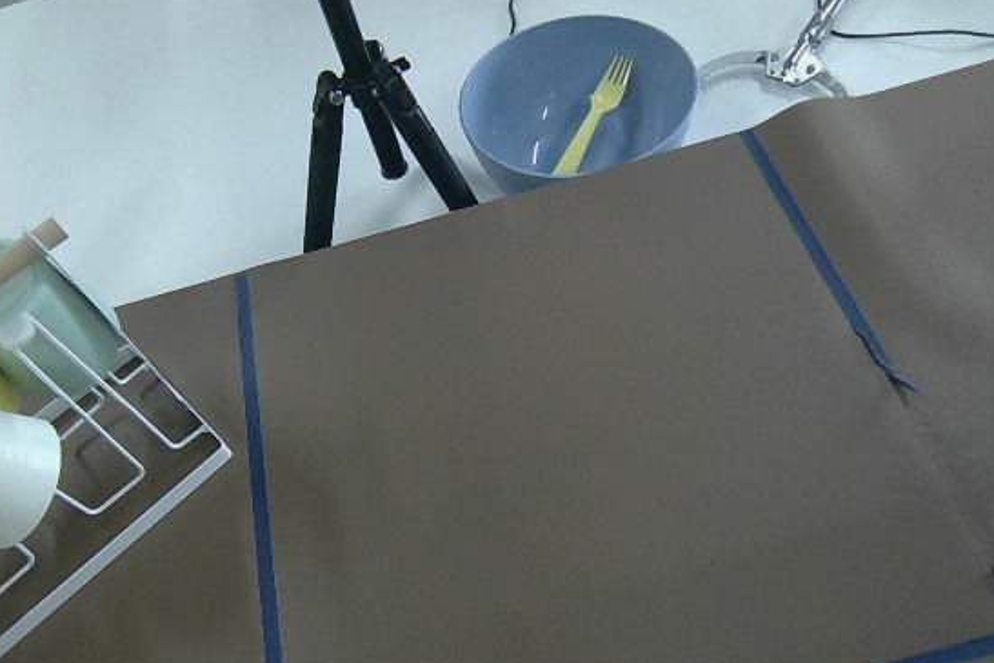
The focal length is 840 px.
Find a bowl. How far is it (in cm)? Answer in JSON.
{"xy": [527, 89], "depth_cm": 75.6}
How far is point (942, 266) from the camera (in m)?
0.551
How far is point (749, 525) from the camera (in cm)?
48.5
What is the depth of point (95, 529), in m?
0.549
